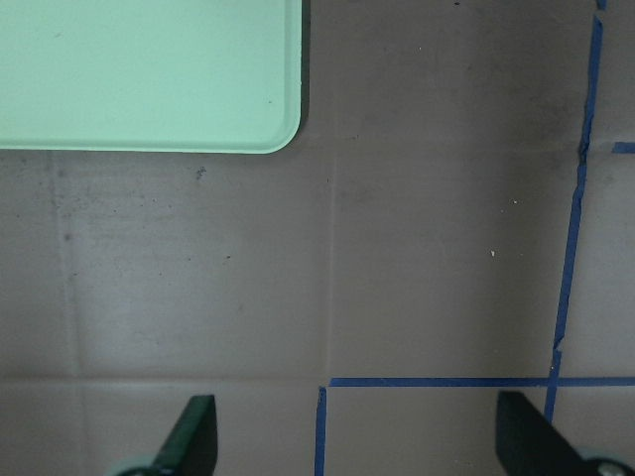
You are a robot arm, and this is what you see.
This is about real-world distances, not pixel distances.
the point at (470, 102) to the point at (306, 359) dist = 11 inches
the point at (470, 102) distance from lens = 16 inches
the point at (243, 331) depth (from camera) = 18 inches
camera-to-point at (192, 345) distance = 18 inches
